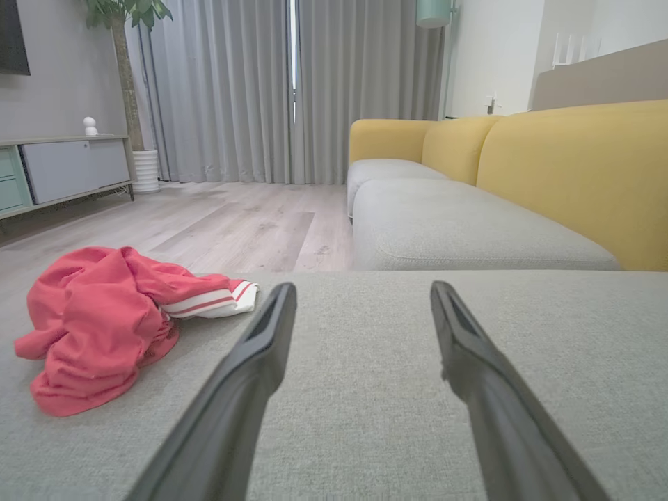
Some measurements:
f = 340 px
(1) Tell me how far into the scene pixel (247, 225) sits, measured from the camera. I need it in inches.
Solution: approximately 85.5 in
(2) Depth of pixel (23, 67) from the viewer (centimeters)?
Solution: approximately 210.3 cm
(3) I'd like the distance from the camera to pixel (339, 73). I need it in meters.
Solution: approximately 3.486 m
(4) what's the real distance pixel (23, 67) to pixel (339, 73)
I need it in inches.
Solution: approximately 96.9 in
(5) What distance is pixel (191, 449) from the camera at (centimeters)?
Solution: approximately 5.6 cm
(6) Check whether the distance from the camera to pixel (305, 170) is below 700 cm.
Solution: yes
